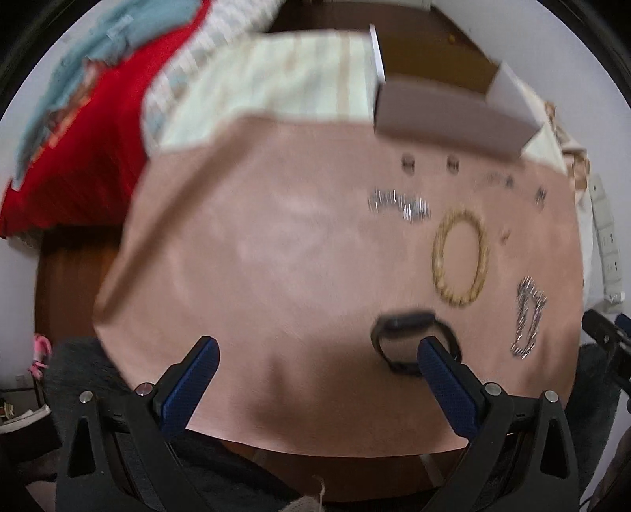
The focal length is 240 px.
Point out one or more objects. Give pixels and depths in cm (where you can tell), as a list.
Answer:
- small silver chain (398, 205)
- pink table cover (276, 256): 18.6 cm
- silver chain bracelet (529, 323)
- open white cardboard box (450, 114): 17.1 cm
- black band (414, 347)
- red cover (79, 130)

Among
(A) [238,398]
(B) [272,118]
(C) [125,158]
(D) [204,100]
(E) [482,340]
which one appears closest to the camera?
(E) [482,340]

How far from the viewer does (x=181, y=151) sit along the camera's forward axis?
0.711 ft

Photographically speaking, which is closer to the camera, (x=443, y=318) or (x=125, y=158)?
(x=443, y=318)

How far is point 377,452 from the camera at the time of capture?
15.1cm

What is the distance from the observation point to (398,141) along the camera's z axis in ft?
0.600

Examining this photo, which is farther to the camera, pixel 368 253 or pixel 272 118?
pixel 272 118

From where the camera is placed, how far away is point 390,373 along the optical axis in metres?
0.161

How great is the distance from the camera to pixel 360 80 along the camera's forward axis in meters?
0.197

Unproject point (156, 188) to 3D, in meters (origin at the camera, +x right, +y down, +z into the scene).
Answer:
(-0.180, -0.089, 0.217)

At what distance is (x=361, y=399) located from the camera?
0.161 metres

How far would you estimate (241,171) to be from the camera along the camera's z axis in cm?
19.8

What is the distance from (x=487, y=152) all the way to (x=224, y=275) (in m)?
0.265

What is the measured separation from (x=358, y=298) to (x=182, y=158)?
0.230m

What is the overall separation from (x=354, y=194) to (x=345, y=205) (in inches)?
0.46

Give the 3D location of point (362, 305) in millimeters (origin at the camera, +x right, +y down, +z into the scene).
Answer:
(33, 28, 171)

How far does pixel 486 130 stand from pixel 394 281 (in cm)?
18.8

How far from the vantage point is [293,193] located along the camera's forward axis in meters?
0.190
